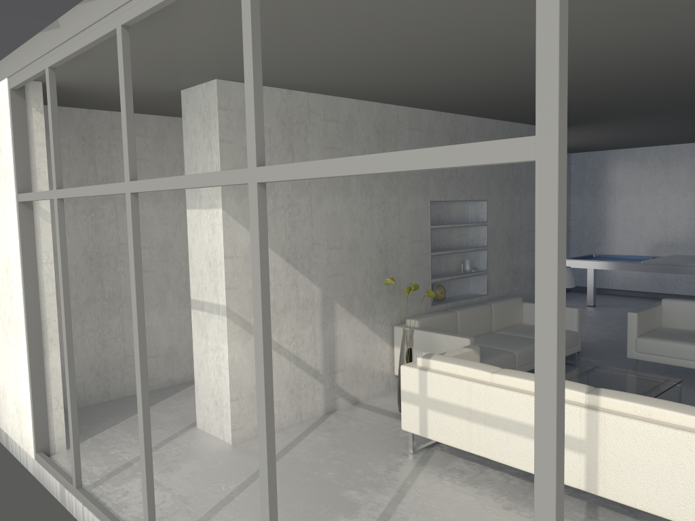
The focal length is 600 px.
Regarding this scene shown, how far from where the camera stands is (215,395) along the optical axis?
14.2ft

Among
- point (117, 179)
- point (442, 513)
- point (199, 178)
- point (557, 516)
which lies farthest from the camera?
point (117, 179)

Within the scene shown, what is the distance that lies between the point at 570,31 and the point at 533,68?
0.82m

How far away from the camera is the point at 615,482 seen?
2.96 meters

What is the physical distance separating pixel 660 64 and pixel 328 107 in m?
2.30

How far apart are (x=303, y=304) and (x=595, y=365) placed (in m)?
2.68

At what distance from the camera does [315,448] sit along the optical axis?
13.5 ft

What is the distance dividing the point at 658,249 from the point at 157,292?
8.07m

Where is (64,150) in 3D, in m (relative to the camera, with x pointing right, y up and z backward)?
(-2.30, 0.89, -4.90)

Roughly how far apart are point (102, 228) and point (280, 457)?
8.42 feet

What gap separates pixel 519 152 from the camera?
1239 millimetres

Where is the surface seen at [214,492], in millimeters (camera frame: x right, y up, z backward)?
(-776, -1349, -3502)

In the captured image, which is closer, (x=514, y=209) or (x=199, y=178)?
(x=199, y=178)

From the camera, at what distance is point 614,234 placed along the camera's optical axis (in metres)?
10.3

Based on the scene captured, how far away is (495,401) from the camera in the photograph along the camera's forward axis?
344 cm

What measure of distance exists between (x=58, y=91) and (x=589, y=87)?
154 inches

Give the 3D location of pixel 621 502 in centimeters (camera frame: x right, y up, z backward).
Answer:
(134, -119, -295)

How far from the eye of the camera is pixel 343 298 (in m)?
4.87

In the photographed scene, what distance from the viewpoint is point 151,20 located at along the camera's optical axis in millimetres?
2736

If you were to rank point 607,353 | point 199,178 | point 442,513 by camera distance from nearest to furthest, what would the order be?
point 199,178
point 442,513
point 607,353

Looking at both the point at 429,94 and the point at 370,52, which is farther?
the point at 429,94

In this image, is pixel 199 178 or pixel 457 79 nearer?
pixel 199 178

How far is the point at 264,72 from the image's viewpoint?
382 cm
